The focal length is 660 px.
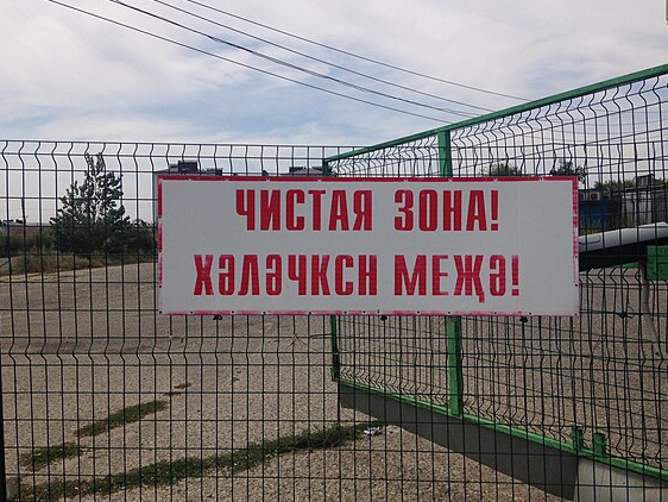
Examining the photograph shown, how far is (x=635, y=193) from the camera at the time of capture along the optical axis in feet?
12.5

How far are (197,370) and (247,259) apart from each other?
7.51 metres

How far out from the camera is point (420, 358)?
6298mm

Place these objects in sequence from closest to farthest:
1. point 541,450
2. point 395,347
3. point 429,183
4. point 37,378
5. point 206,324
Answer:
point 429,183
point 541,450
point 395,347
point 37,378
point 206,324

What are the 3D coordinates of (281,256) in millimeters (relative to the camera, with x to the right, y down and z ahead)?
(-302, 30, 3766)

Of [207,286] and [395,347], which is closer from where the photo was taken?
[207,286]

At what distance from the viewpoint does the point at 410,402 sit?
5.59 meters

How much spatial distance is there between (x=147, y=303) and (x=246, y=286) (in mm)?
12914

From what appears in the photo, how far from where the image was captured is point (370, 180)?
375cm

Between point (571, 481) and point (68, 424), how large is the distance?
5.05 m

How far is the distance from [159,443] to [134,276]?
7.98 feet

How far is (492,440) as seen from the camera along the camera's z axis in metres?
5.00

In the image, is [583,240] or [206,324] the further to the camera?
[206,324]

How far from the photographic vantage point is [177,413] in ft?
24.2

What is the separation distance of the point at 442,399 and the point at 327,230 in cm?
247

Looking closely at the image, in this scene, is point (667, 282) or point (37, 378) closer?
point (667, 282)

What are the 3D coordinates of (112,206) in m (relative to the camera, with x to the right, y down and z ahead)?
(-1.30, -0.26, 3.88)

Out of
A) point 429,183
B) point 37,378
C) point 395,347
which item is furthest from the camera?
point 37,378

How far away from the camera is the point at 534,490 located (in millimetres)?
4879

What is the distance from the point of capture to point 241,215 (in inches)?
148

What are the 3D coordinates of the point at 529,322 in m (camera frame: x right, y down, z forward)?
(1.29, 0.48, 4.37)

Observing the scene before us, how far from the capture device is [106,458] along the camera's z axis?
19.1 ft

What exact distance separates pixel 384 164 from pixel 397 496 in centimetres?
246
